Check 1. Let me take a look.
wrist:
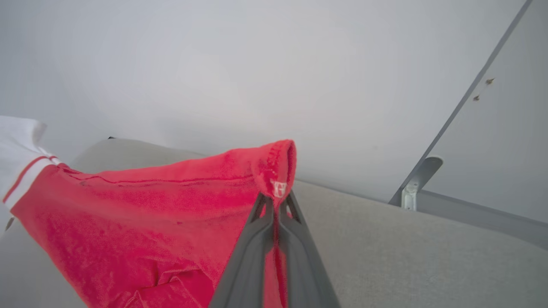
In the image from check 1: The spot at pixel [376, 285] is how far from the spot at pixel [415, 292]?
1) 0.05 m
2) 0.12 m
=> 1) 0.05 m
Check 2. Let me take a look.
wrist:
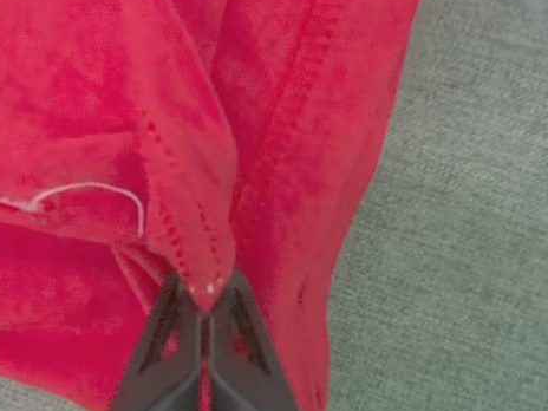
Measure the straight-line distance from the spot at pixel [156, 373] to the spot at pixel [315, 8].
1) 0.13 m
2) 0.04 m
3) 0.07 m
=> 3) 0.07 m
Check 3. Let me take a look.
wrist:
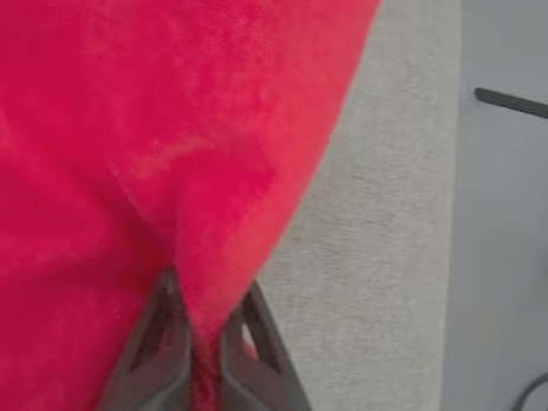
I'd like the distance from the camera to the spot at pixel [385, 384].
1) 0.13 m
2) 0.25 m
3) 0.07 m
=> 2) 0.25 m
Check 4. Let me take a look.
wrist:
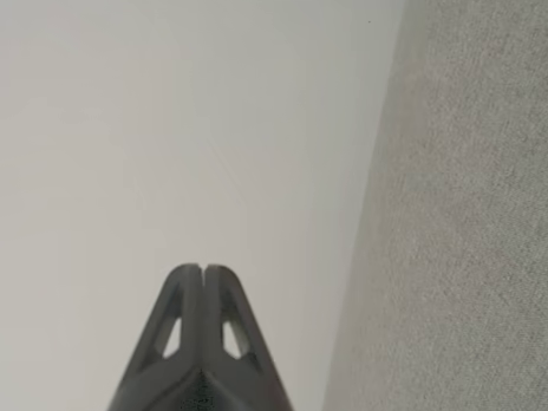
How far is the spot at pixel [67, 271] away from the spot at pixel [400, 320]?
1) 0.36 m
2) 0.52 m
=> 1) 0.36 m
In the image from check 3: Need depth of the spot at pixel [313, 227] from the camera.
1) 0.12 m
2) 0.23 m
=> 2) 0.23 m
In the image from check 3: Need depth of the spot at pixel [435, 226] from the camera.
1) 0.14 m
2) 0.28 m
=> 2) 0.28 m
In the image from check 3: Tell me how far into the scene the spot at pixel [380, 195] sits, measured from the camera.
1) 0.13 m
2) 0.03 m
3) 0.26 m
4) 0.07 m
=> 3) 0.26 m
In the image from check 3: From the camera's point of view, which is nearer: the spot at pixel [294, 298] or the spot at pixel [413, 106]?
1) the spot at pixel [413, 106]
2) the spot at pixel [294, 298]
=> 2) the spot at pixel [294, 298]
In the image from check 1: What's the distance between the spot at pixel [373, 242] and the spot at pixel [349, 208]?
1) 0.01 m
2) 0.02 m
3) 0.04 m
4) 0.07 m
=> 4) 0.07 m
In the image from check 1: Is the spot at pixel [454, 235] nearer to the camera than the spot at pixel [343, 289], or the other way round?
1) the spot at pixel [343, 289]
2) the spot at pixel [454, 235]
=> 1) the spot at pixel [343, 289]
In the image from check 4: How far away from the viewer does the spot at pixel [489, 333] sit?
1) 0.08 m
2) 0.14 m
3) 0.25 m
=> 3) 0.25 m
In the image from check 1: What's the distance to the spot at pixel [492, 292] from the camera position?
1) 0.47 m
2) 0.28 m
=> 2) 0.28 m
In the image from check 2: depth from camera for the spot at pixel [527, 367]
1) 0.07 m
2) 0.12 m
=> 2) 0.12 m
